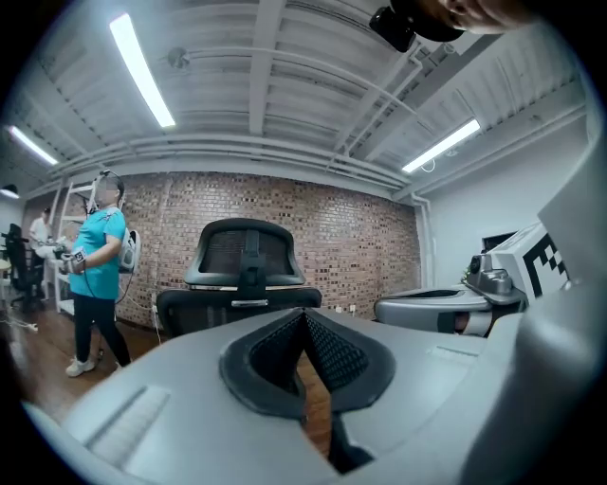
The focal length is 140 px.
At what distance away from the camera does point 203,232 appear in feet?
1.169

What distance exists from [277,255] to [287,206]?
5.576ft

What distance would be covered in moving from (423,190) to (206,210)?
3.725m

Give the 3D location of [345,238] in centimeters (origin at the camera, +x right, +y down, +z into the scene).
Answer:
(66.4, -2.1, 223.4)

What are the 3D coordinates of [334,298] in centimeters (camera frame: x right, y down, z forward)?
(45.0, 88.9, 201.8)

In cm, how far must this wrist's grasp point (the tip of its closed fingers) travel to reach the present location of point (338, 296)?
215.3

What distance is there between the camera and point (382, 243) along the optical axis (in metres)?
2.454

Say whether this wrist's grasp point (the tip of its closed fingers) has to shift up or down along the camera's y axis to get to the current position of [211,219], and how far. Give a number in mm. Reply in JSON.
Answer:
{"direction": "up", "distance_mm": 324}

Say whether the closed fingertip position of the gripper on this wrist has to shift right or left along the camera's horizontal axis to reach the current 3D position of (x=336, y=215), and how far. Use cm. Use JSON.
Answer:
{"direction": "right", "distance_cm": 50.8}

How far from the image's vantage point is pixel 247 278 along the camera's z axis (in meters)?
0.319

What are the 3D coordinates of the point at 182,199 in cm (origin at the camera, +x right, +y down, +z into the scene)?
(-170.3, -56.4, 161.0)

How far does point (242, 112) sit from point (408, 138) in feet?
8.249

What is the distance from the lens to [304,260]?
6.516 feet

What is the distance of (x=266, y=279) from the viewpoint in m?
0.350

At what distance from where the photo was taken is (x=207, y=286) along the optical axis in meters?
0.318

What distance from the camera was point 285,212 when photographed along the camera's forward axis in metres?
2.021

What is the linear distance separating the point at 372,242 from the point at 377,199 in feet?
3.019

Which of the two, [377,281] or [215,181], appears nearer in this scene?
[215,181]

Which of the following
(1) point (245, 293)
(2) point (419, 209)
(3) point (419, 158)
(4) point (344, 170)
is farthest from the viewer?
(2) point (419, 209)

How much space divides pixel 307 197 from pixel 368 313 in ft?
7.113

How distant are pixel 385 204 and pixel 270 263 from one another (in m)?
2.968

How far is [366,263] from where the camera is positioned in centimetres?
227.7

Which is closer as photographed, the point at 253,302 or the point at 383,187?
the point at 253,302

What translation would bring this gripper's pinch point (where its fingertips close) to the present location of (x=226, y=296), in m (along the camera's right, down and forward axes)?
(-0.204, 0.089, 0.210)

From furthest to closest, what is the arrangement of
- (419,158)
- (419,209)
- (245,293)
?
(419,209) → (419,158) → (245,293)

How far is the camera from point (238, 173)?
1.905m
